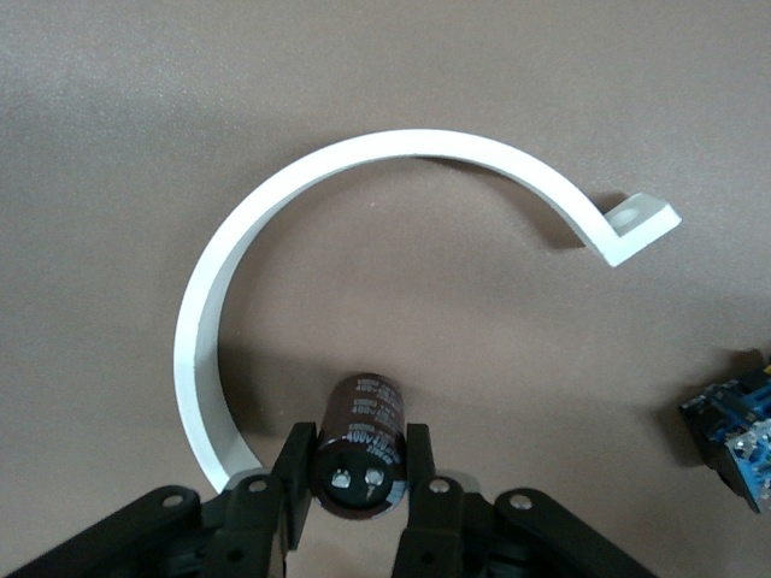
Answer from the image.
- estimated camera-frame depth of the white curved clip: 152 mm.
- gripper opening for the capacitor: 27 mm.
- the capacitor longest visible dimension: 50 mm.
